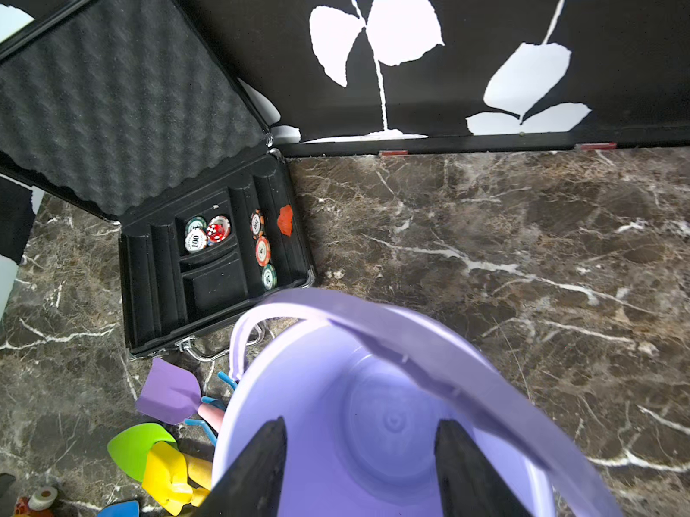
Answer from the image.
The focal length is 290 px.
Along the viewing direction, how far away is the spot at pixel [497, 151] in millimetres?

389 mm.

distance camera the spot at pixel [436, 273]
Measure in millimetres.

364 mm.

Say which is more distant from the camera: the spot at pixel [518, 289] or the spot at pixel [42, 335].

The spot at pixel [42, 335].

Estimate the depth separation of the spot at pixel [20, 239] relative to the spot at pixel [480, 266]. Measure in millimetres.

276 mm.

